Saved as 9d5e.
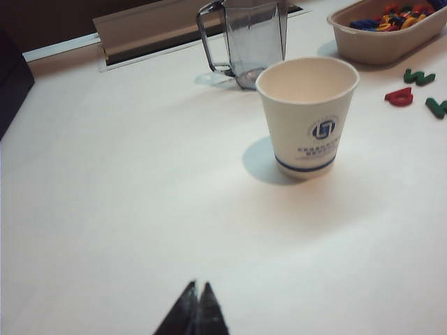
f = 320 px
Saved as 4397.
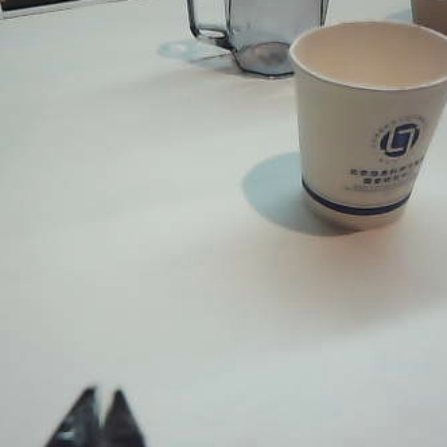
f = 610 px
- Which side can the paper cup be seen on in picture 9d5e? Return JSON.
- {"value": "right"}
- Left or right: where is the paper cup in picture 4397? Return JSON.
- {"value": "right"}
